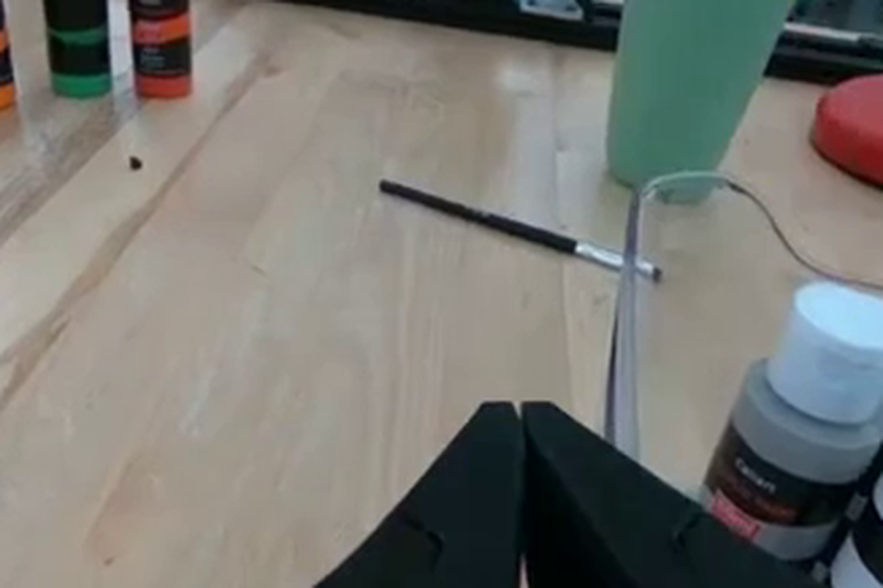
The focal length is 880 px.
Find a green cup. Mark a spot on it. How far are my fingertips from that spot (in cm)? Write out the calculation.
Where the fingertips would meet: pixel (514, 439), depth ≈ 10.9 cm
Green cup: pixel (705, 12), depth ≈ 41.7 cm
Ahead = object depth - fingertip depth = 41.7 - 10.9 = 30.8 cm
Right of the fingertips ≈ 12.1 cm
Down from the fingertips ≈ -15.0 cm
Straight-line distance = sqrt(ahead^2 + right^2 + down^2) = sqrt(30.8^2 + 12.1^2 + (-15.0)^2) = 36.3 cm
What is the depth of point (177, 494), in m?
0.267
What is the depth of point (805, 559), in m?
0.220
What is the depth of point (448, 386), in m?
0.326
